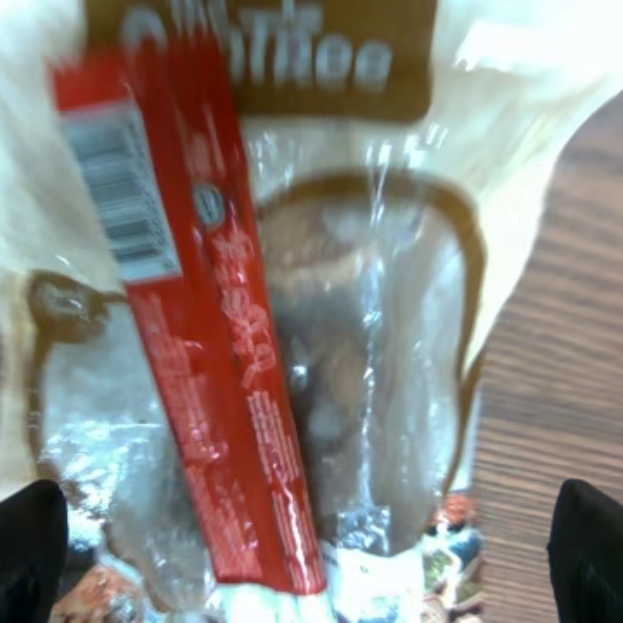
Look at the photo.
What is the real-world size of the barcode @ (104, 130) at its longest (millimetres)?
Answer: 33 millimetres
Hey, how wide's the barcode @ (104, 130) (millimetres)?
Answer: 13 millimetres
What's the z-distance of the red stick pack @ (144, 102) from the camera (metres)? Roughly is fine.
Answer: 0.10 metres
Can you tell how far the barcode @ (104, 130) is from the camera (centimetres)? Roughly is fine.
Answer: 10 centimetres
